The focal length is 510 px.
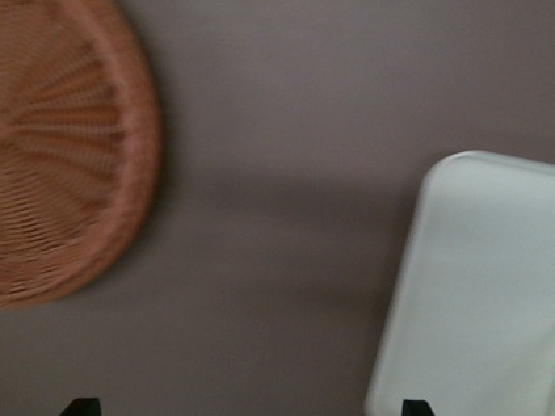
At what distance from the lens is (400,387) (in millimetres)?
449

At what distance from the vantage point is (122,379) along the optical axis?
1.572ft

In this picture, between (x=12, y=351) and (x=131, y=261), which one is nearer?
(x=131, y=261)

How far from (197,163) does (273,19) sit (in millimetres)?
128

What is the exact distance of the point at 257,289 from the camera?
1.462 feet

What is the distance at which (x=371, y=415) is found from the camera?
0.46 m

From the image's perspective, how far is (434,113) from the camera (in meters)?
0.40

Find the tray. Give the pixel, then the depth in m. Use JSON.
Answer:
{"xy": [525, 263], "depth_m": 0.414}

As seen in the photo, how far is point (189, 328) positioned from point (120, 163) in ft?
0.52

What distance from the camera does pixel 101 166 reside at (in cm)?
42.3

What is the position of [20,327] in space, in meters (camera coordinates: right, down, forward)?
(-0.242, 0.113, 0.478)

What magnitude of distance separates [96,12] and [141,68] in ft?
0.15

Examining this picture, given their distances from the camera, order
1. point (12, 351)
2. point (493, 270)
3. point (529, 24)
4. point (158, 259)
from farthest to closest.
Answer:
1. point (12, 351)
2. point (158, 259)
3. point (493, 270)
4. point (529, 24)

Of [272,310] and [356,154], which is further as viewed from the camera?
[272,310]

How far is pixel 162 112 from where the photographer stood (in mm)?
421

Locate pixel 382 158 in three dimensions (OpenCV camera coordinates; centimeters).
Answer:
(8.5, -4.0, 41.1)

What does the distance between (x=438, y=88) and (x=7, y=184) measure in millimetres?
365

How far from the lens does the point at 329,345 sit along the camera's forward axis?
44.9cm
